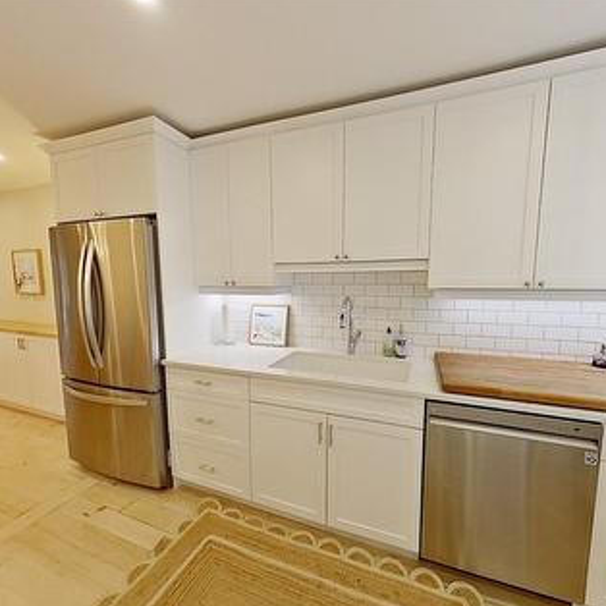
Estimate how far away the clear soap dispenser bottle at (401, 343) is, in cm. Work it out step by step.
Edge pixels: (400, 324), (400, 358)
Physical size: about 22.7 cm
Size in pixels = 358 - 324 = 34 px
Focal length: about 330 px
Distance = focal length * physical size / size in pixels = 330 * 22.7 / 34 = 220.3 cm
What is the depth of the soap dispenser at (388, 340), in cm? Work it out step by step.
Edge pixels: (390, 326), (388, 357)
Physical size: about 21.2 cm
Size in pixels = sqrt((390 - 388)^2 + (357 - 326)^2) = 31 px
Distance = focal length * physical size / size in pixels = 330 * 21.2 / 31 = 225.7 cm
